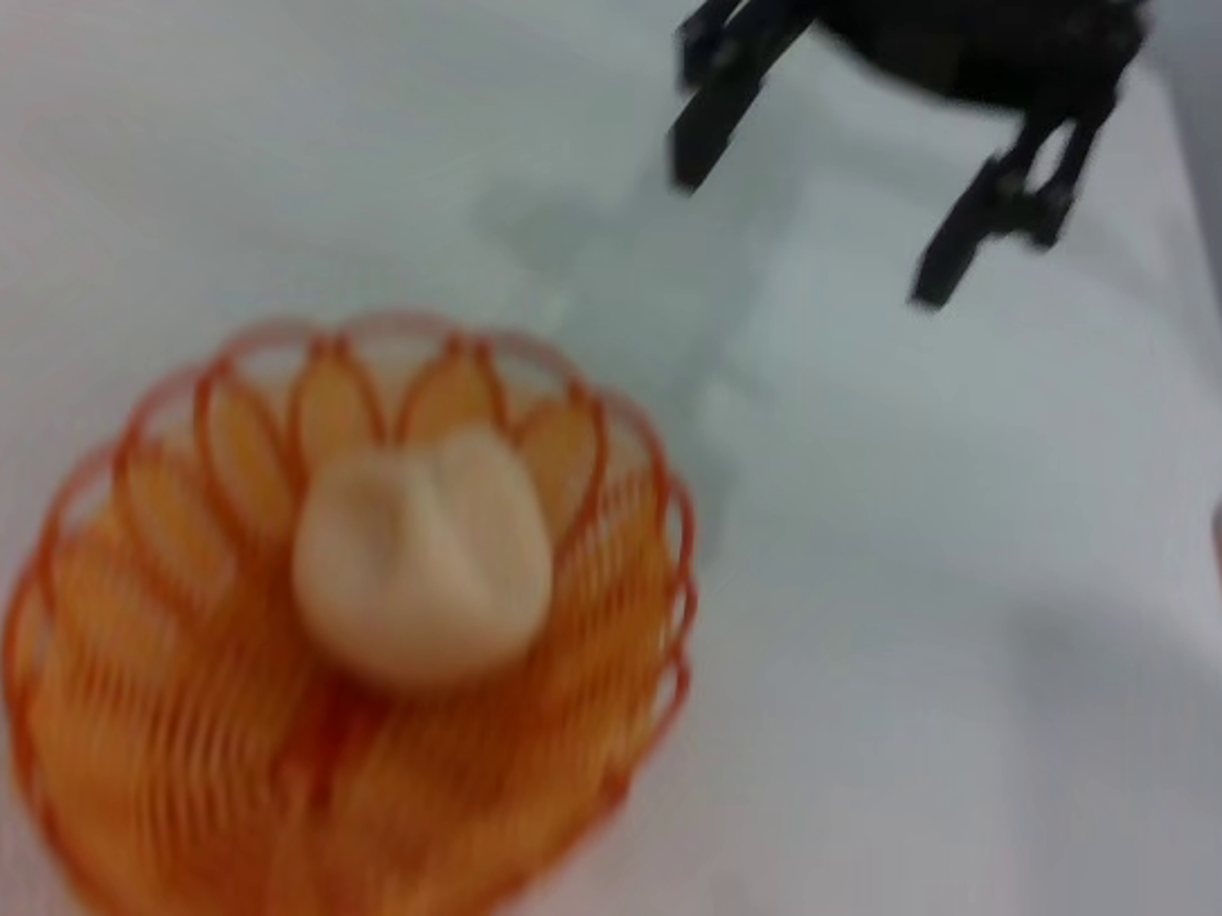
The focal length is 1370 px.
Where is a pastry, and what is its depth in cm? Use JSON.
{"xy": [424, 561], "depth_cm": 28.0}
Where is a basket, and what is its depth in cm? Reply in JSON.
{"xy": [181, 737], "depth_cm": 27.7}
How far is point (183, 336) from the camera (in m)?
0.381
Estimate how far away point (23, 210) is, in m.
0.402
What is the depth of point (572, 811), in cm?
25.3
